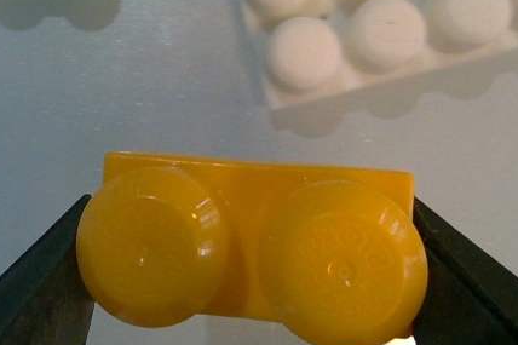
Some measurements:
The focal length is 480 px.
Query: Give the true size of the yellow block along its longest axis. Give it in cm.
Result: I'd guess 5.7 cm.
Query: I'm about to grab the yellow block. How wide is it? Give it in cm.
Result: The yellow block: about 2.8 cm.
